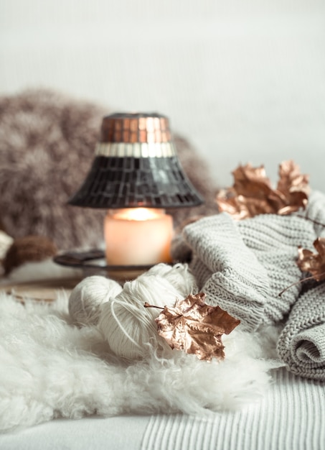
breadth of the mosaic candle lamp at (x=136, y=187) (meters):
0.142
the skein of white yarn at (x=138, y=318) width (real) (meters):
0.067
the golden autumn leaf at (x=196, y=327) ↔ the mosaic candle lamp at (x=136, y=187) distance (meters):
0.263
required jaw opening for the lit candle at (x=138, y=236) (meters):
0.077
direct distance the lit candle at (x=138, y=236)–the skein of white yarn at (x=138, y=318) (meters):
0.235
